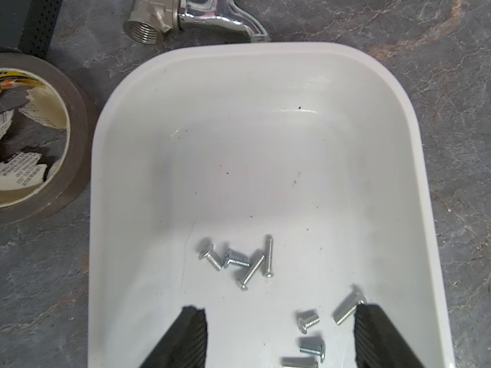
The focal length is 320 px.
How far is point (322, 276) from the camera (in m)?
0.208
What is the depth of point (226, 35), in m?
0.233
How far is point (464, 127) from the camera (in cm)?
23.9
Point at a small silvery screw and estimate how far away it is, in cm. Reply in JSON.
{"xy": [301, 363], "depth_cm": 19.9}
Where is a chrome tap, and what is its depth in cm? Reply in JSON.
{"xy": [162, 13], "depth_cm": 21.1}
